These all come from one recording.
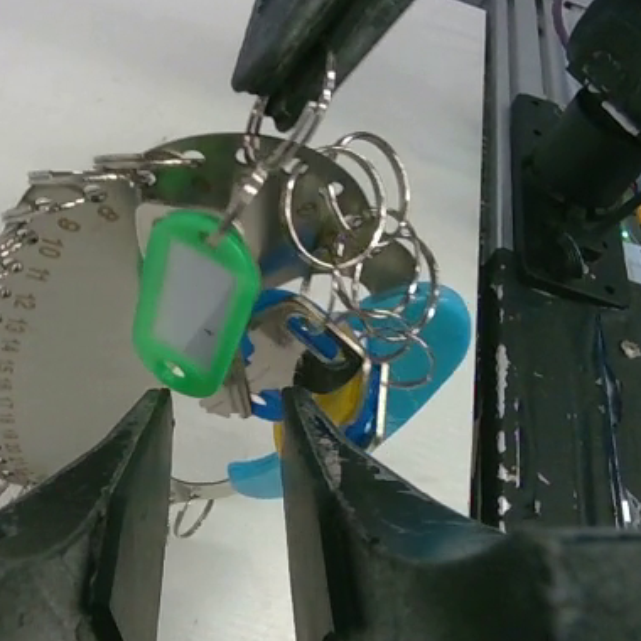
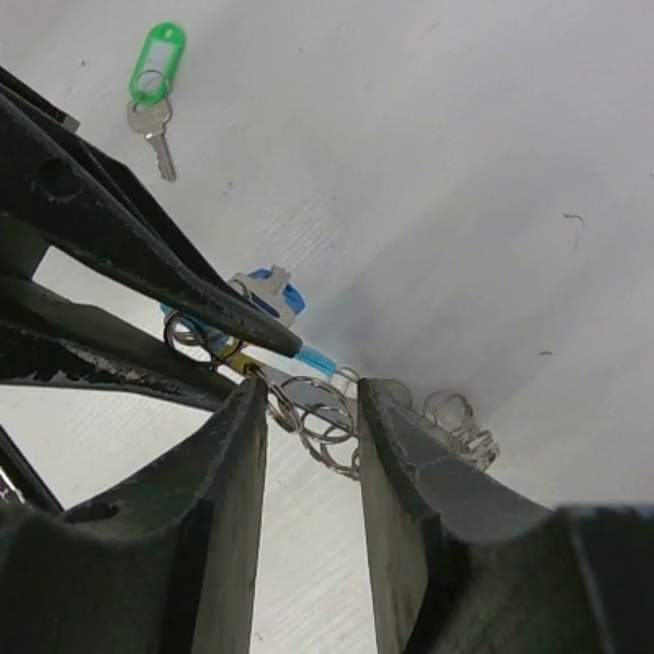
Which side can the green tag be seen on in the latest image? Left.
